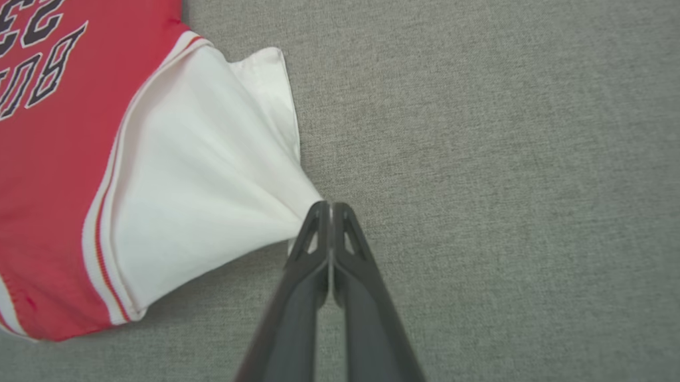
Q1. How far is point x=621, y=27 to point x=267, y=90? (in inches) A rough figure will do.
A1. 7 inches

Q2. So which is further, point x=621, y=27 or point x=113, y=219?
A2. point x=621, y=27

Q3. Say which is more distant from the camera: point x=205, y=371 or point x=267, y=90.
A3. point x=267, y=90

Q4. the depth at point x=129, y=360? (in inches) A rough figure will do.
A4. 6 inches

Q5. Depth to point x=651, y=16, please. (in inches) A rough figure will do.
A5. 7 inches

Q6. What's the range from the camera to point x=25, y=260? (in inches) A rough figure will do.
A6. 6 inches

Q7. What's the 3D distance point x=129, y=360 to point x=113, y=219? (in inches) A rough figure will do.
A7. 3 inches

